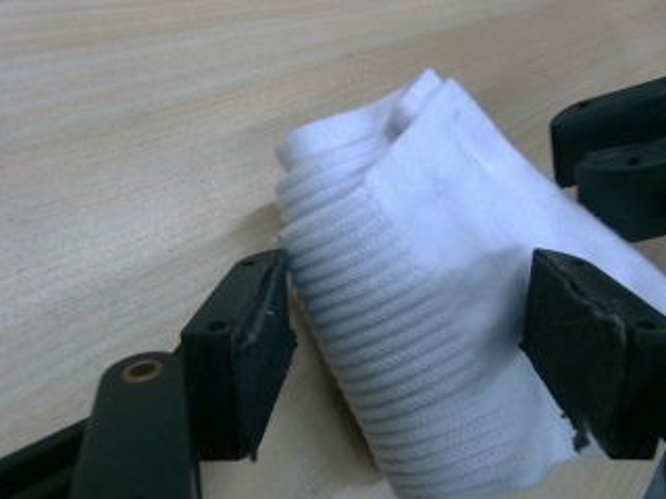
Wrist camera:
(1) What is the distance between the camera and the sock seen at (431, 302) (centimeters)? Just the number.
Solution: 9.5
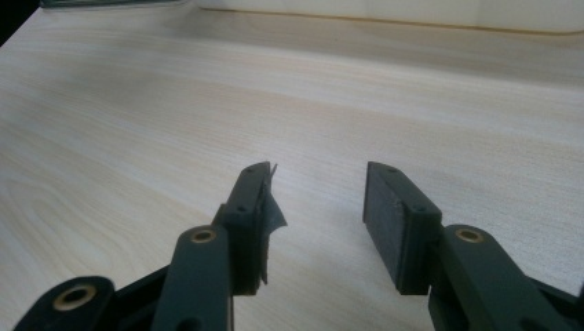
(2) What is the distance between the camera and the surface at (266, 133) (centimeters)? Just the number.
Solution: 17.1
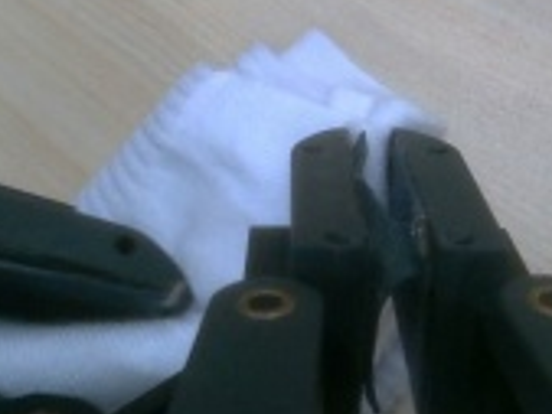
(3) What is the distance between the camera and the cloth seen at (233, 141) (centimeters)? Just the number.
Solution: 9.6
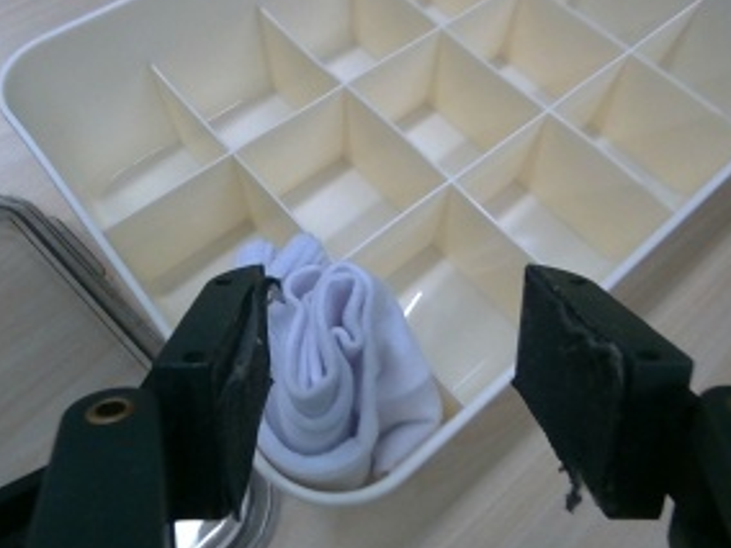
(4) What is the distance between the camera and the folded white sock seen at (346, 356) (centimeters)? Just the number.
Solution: 16.4
